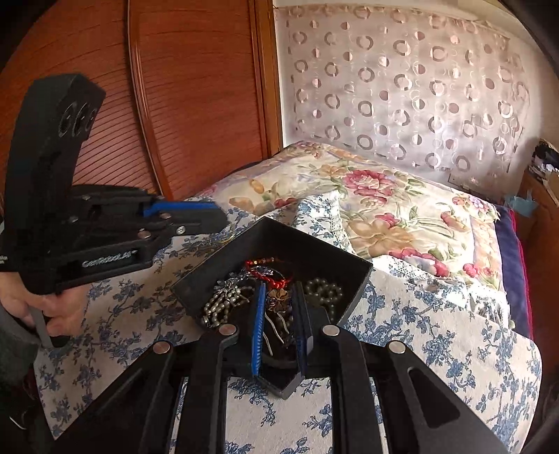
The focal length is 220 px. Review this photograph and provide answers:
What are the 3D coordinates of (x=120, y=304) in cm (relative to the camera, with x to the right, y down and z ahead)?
(-21.0, 9.1, 21.9)

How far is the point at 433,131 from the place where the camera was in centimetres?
128.5

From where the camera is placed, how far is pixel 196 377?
0.173ft

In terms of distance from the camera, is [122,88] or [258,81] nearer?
[122,88]

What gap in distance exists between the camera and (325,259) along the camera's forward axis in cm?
20.4

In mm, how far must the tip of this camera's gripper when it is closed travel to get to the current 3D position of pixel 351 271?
88

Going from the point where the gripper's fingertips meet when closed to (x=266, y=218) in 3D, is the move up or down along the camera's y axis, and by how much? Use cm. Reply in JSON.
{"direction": "up", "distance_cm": 5.5}

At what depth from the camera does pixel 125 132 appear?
614 millimetres

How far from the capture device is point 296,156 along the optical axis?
1176 millimetres

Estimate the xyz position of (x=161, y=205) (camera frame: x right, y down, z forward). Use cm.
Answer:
(-8.2, -2.1, 13.4)

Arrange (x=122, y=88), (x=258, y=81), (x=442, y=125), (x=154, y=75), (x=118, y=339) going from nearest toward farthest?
(x=118, y=339)
(x=122, y=88)
(x=154, y=75)
(x=258, y=81)
(x=442, y=125)

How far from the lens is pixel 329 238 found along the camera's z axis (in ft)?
2.06

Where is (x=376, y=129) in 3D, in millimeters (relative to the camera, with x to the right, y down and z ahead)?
(875, -950, 1609)

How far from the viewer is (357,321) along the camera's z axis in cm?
19.1

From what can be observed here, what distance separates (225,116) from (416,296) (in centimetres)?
110.8

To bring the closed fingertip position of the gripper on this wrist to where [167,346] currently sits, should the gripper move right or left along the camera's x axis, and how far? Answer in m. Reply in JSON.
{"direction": "left", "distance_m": 0.043}

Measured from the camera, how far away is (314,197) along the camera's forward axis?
2.698 ft

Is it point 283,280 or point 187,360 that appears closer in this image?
point 187,360

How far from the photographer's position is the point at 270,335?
0.584 feet

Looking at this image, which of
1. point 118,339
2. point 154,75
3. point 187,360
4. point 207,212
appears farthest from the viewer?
point 154,75

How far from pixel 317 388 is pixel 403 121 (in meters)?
1.97

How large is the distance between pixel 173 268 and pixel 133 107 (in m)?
0.77

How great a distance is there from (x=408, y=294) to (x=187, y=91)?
3.370ft

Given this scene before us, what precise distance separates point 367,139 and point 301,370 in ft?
6.76

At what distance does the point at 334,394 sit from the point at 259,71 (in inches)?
53.61

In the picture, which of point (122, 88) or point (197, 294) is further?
point (122, 88)

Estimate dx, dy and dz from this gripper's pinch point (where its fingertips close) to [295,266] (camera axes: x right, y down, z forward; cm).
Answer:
(1.7, -0.3, 10.7)
